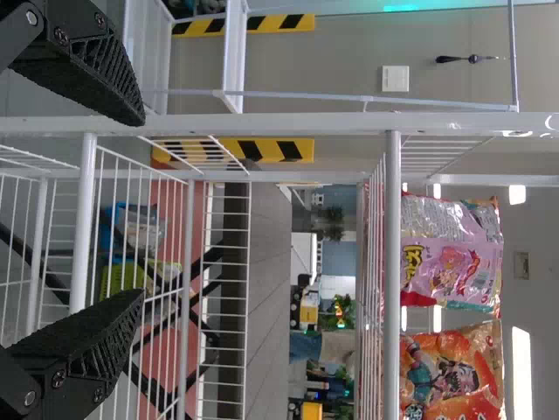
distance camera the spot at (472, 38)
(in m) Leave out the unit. 1.50
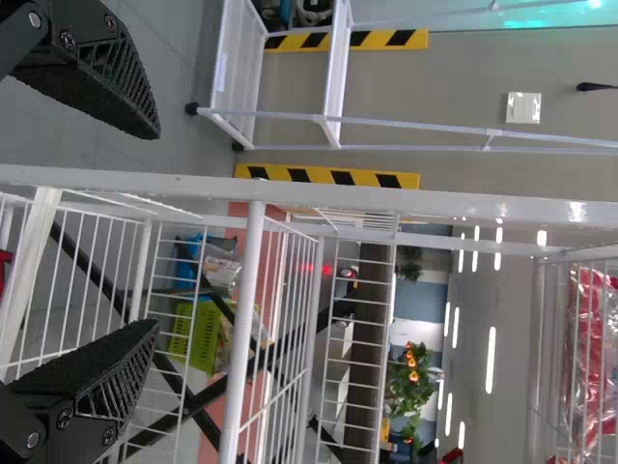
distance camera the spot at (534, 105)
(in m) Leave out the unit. 1.41
